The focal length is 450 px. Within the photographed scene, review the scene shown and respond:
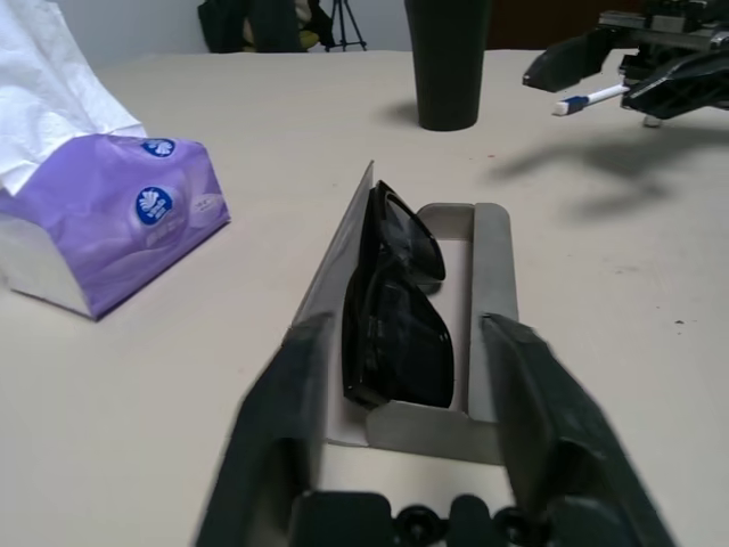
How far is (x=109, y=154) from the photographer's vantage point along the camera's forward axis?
10.42 inches

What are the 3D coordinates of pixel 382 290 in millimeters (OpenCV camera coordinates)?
(6, 6, 185)

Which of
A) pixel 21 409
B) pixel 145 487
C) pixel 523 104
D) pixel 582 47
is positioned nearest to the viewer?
pixel 145 487

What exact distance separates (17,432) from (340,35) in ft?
8.590

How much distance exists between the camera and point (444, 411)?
0.158 meters

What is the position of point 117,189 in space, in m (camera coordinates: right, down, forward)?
(-0.144, -0.050, 0.257)

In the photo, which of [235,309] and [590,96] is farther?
[590,96]

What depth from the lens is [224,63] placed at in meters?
0.898

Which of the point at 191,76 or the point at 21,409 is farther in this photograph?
the point at 191,76

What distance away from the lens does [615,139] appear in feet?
1.254

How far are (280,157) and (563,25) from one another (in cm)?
209.0

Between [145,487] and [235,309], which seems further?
[235,309]

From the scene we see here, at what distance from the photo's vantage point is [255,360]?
8.62 inches

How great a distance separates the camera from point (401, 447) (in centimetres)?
17.1

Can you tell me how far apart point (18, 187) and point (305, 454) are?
0.864 feet

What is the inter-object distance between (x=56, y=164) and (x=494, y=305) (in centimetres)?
25.1

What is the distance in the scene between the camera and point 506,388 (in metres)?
0.098

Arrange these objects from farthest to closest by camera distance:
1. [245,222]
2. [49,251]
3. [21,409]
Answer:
[245,222] > [49,251] > [21,409]

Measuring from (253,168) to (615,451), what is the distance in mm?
401

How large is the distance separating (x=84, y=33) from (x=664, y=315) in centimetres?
165.9

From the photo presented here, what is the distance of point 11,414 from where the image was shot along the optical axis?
0.208 metres

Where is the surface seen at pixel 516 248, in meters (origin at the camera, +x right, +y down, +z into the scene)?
(0.090, -0.016, 0.270)

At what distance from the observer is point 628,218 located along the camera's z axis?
281mm
